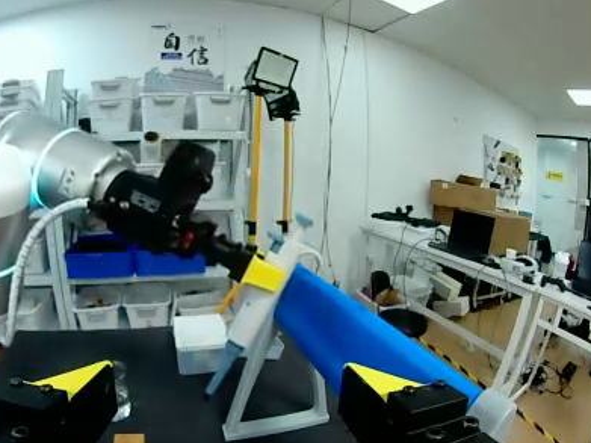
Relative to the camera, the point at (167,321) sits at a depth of 1.82 m.
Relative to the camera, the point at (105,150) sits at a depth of 0.27 m.
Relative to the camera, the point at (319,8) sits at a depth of 2.35 m.
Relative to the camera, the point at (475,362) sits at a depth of 1.87 m.
